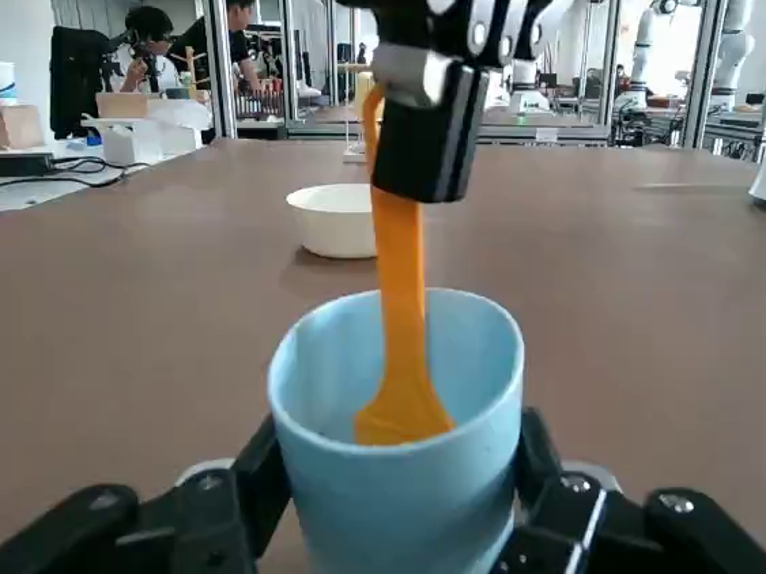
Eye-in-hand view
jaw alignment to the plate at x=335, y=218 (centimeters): left 8, then up 4
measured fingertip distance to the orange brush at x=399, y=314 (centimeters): 4
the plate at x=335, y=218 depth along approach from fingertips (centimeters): 29
